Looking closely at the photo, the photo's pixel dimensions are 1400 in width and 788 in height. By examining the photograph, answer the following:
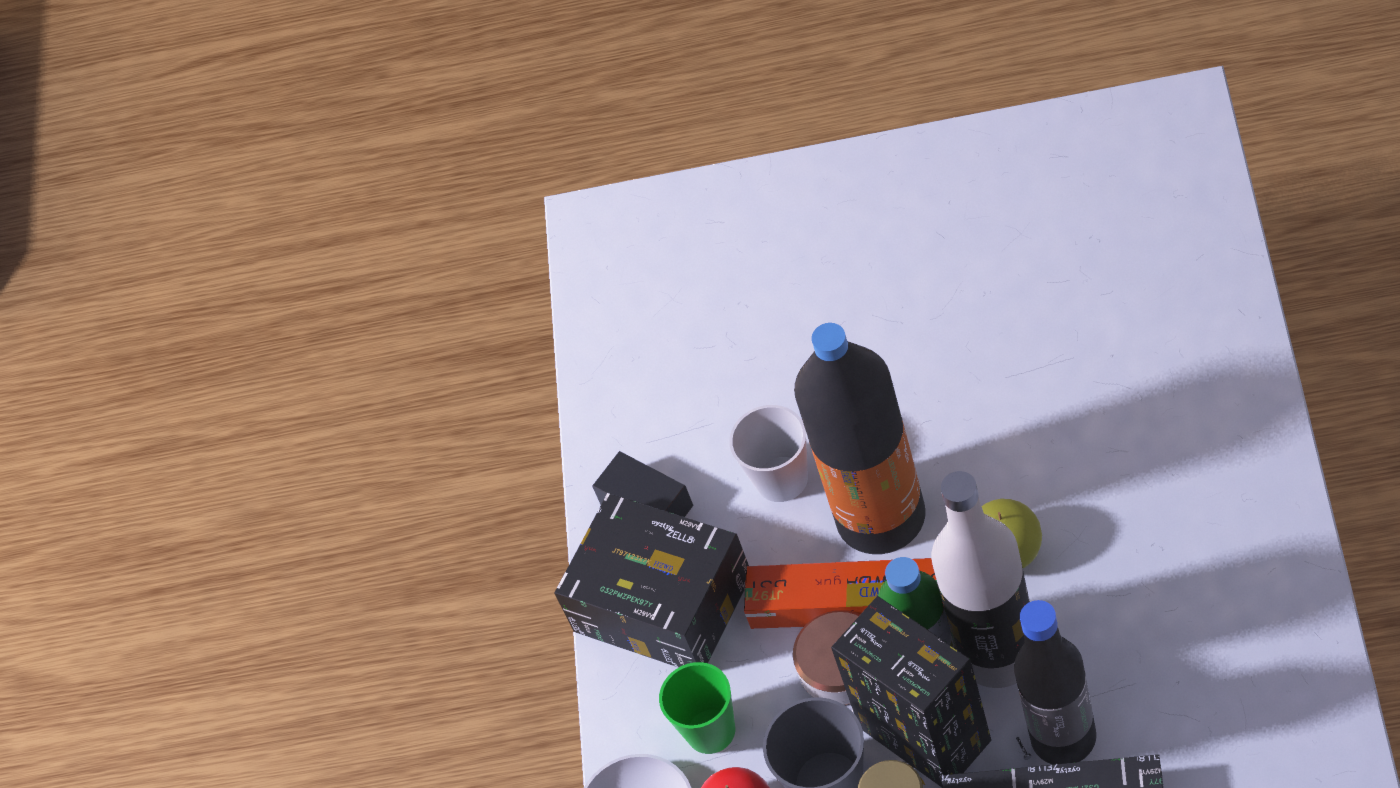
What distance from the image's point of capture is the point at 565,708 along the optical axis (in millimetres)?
3449

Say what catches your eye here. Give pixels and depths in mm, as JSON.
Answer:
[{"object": "box", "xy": [912, 691], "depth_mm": 2432}]

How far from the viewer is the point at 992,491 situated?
271.3 cm

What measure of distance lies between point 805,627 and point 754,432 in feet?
0.706

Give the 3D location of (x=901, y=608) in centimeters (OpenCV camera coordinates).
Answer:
(18.0, 19.1, 251.8)

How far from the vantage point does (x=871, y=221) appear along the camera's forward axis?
9.565 ft

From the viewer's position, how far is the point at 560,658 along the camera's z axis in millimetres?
3488

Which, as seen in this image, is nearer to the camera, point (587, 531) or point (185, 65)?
point (587, 531)

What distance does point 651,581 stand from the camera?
2.641 meters

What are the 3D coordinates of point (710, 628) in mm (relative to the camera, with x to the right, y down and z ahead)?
(10, 221, 2655)

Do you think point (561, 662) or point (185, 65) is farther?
point (185, 65)

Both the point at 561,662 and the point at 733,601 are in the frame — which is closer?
the point at 733,601

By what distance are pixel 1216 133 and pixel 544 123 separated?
131.0 centimetres

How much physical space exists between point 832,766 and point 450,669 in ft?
3.350

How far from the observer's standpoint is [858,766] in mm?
2504

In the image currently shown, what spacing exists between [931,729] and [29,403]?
72.09 inches

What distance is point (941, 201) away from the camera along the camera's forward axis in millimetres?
2911

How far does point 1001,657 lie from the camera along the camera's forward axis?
2550 millimetres
